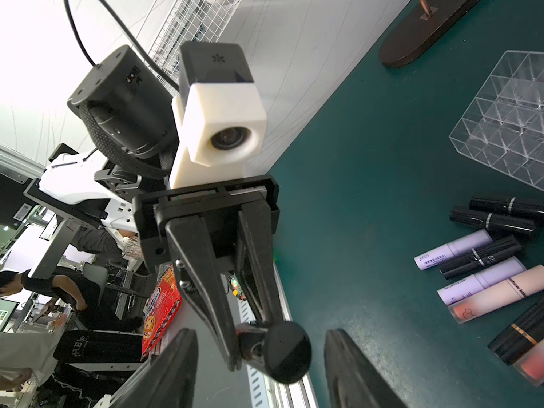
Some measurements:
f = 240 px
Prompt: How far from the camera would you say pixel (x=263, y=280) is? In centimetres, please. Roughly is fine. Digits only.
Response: 13

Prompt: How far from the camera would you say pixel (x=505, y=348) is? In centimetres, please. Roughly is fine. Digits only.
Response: 25

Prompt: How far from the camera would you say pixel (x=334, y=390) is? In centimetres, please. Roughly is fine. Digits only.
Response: 9

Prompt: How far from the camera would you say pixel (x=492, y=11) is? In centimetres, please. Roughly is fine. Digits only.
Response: 45

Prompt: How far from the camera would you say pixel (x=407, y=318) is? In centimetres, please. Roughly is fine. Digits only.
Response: 33

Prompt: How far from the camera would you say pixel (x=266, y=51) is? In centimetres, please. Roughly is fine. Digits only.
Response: 61

